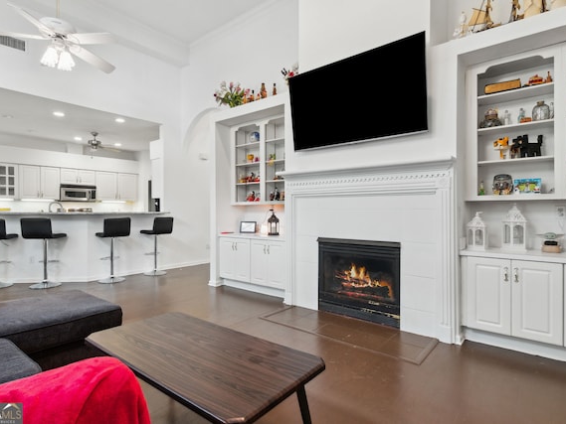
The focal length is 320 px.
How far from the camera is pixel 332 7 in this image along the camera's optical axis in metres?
3.71

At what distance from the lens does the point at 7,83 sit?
14.8 ft

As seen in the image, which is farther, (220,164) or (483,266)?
(220,164)

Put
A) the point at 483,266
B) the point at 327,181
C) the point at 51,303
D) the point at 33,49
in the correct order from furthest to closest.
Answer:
1. the point at 33,49
2. the point at 327,181
3. the point at 483,266
4. the point at 51,303

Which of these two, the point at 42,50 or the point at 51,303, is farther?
the point at 42,50

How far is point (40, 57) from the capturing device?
4.85 meters

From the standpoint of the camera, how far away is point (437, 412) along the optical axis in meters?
1.90

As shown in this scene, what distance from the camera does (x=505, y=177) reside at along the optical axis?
306 cm

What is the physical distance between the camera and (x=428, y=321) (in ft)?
10.0

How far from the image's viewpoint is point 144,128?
21.9 feet

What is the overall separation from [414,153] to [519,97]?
1.05 metres

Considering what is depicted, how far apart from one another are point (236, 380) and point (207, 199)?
19.9ft

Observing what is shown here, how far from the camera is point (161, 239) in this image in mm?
6429

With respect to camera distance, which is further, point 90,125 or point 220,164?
point 90,125

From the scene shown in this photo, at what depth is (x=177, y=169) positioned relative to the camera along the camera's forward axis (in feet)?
21.8

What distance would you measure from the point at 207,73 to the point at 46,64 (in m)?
3.12

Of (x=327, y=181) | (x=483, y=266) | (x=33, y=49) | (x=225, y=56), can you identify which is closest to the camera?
(x=483, y=266)

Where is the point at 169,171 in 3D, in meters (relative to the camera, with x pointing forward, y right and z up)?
(6.50, -2.32, 0.83)

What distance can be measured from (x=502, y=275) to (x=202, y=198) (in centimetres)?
576

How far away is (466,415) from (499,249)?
1684 mm

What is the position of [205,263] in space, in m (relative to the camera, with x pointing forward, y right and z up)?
(7.13, -1.74, -1.16)

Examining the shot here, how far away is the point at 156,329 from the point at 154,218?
4427mm

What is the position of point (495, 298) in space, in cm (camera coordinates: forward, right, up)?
(280, 184, -75)
